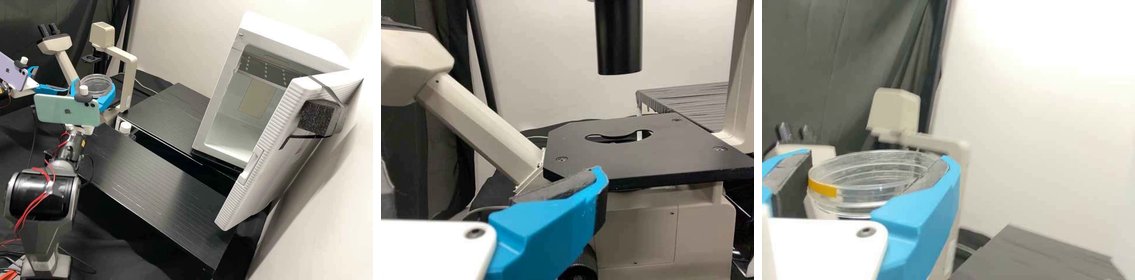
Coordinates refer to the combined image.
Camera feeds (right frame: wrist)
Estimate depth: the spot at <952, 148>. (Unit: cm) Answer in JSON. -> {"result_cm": 33.1}
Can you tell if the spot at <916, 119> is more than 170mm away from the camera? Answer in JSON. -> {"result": true}
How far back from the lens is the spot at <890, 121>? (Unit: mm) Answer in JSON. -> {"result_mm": 357}
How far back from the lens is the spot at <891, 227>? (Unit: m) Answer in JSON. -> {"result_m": 0.071}
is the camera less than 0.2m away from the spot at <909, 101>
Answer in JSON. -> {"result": false}
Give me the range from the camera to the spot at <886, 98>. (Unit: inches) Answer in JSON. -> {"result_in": 14.2}
